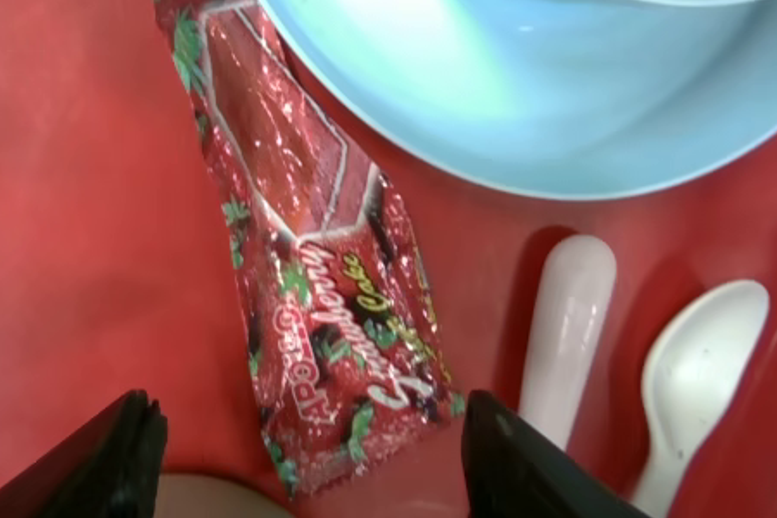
Distance from the jaw tips to the red snack wrapper located at (313, 282) along the approach axis?
0.051 meters
Approach-axis distance from fingertips to the light-blue plate located at (486, 75), please.
0.077 meters
Please state the horizontal and vertical adjustment that aligns the gripper's axis with the light-blue plate located at (486, 75).
Right by 0.046 meters and up by 0.043 meters
how much do we shift the wrist sideways to center the fingers on the red snack wrapper located at (313, 282)
Right by 0.001 meters
